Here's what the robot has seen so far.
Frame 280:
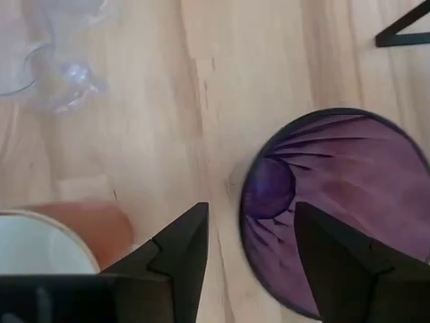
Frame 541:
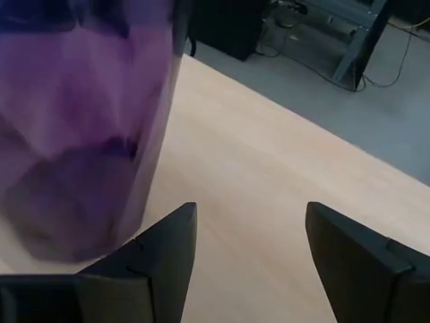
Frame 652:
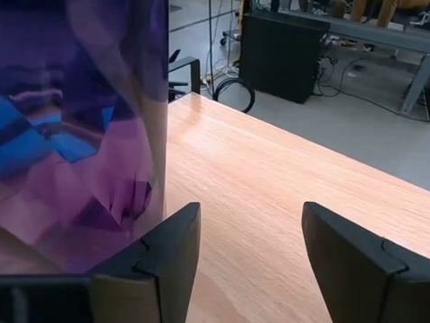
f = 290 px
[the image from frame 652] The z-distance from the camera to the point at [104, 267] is 6.1 cm.
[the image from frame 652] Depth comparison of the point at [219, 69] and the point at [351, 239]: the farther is the point at [219, 69].
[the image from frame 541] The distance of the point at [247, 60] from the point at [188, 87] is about 219.4 cm.
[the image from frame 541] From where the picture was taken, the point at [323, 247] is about 9.1 cm away.
